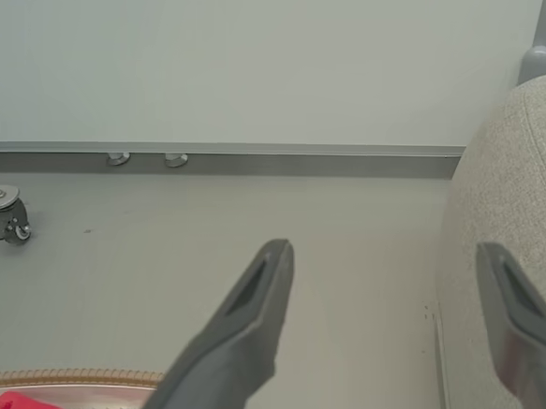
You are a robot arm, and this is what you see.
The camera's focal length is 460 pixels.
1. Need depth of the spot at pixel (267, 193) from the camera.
75.1 centimeters
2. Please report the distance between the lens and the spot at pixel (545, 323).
7.3 centimeters
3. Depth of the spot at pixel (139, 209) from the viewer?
77.0 centimeters
